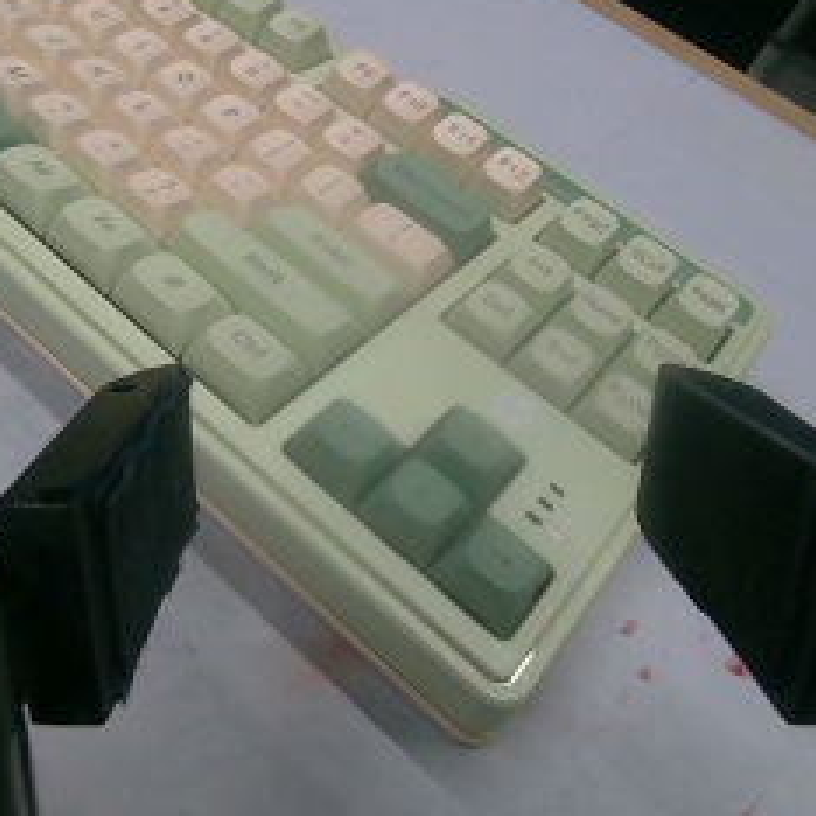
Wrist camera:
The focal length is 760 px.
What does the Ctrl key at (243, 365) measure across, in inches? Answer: About 0.9 inches.
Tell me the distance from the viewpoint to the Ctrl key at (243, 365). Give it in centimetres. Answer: About 15.9 centimetres.
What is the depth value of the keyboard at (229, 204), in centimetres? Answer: About 19.0 centimetres.
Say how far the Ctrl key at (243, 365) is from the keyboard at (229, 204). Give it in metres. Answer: About 0.053 metres.
